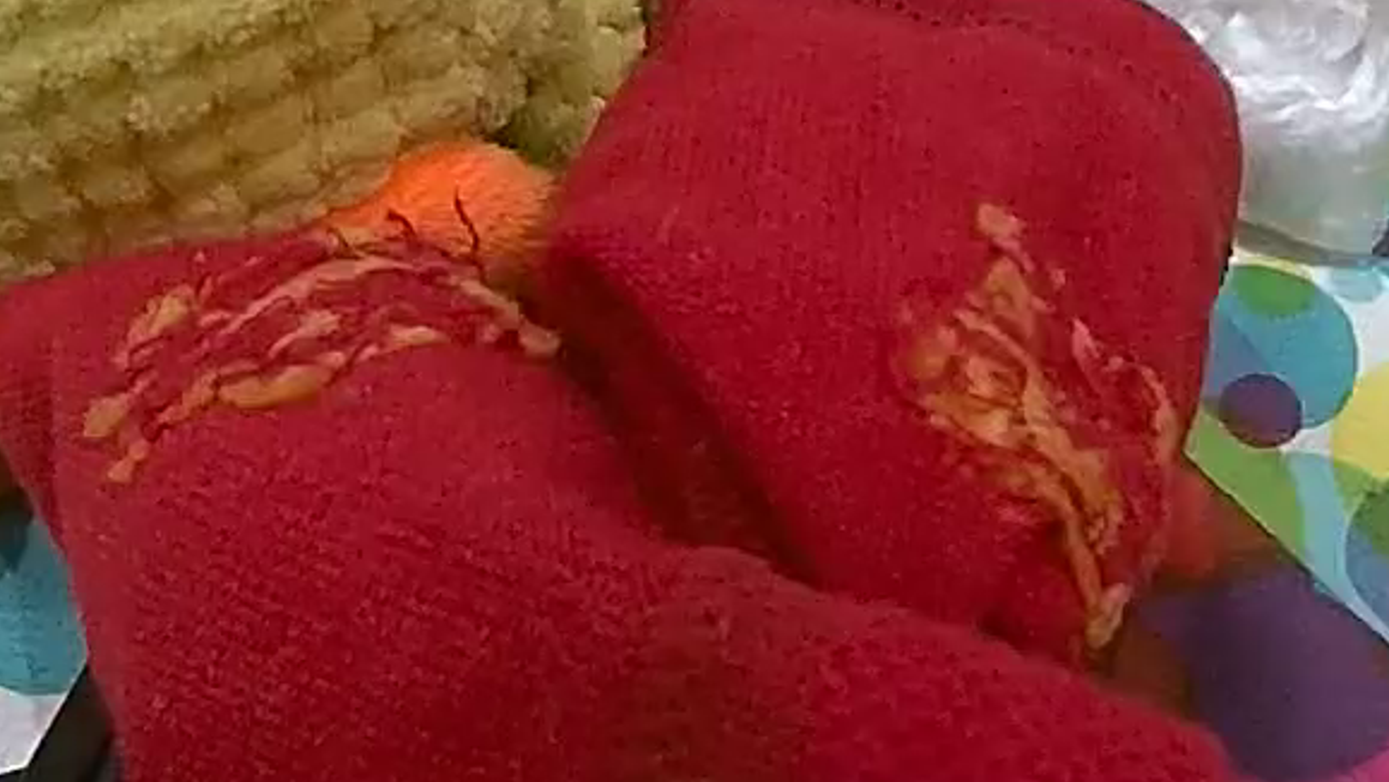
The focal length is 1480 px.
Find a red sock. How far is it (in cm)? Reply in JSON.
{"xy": [886, 262], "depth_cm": 9.5}
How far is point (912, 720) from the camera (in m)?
0.07
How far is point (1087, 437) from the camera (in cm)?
9.1
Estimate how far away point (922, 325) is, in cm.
9.2
